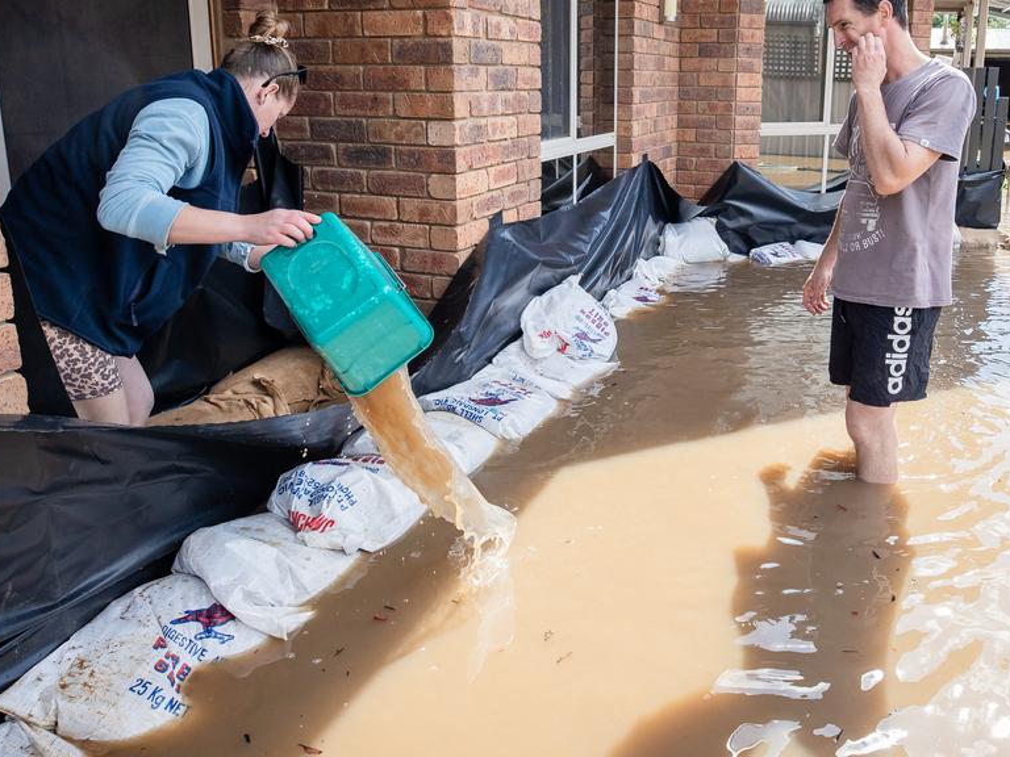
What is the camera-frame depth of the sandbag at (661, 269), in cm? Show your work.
Edges: (635, 265), (685, 265)
Physical size parallel to the image plane ~ 34.9 cm
Apparent size = 685 - 635 = 50 px
Focal length ~ 910 px
Distance from the camera = focal length * physical size / apparent size = 910 * 34.9 / 50 = 635.2 cm
